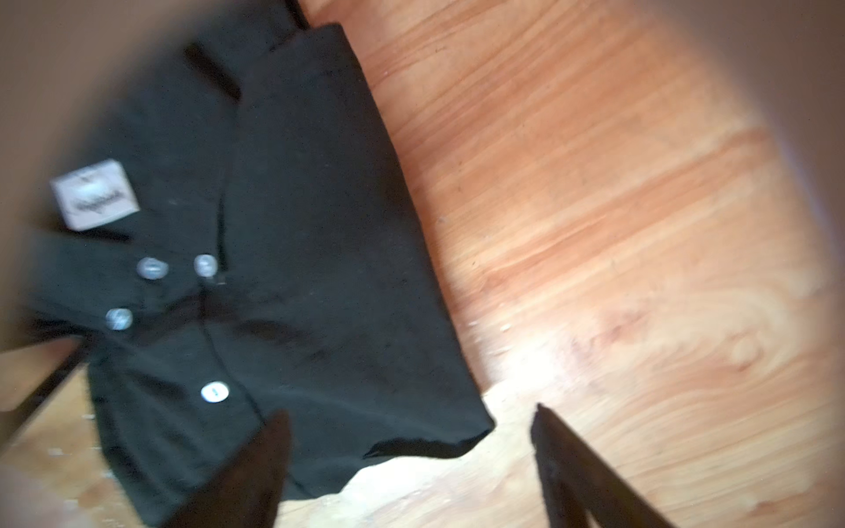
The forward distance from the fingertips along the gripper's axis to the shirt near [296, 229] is 9.3 cm.
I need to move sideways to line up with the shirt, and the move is 6.7 cm to the left.
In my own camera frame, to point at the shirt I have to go up.
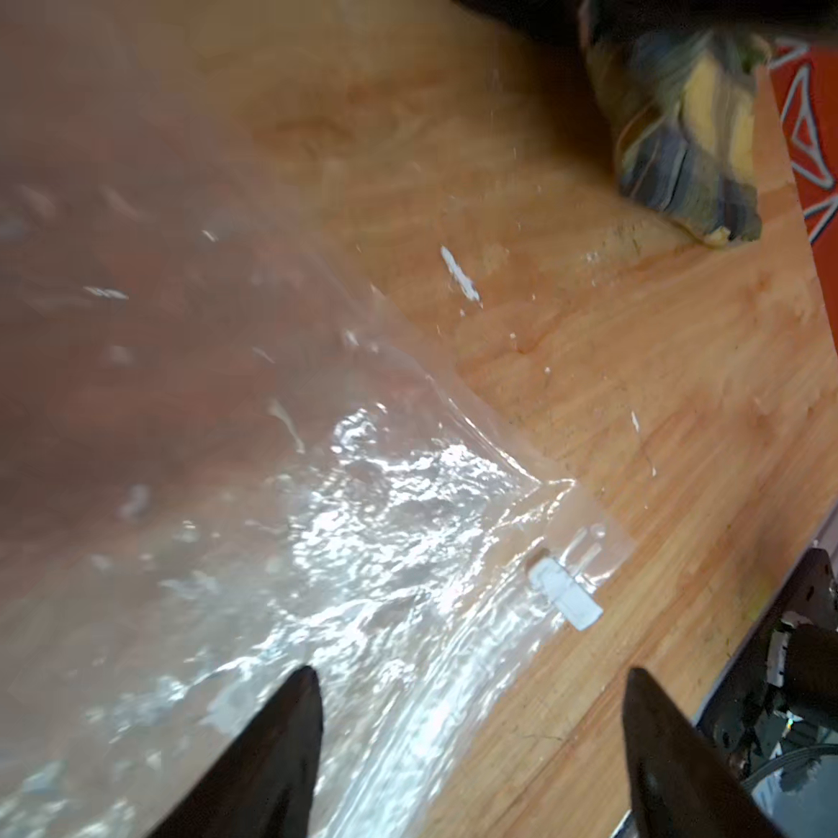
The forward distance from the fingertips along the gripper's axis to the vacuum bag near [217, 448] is 8.4 cm.
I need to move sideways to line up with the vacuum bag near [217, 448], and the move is 8.7 cm to the left.
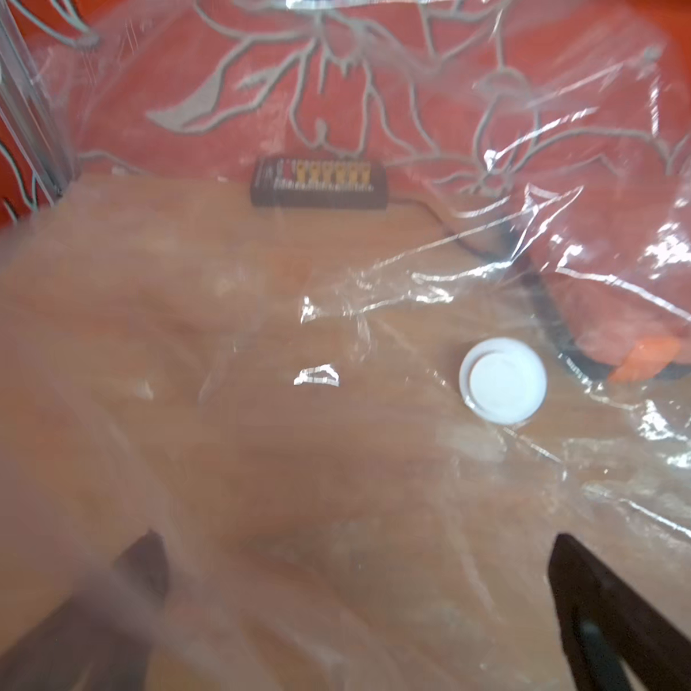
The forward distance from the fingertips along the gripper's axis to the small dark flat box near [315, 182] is 36.6 cm.
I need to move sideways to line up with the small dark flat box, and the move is 3.8 cm to the left.
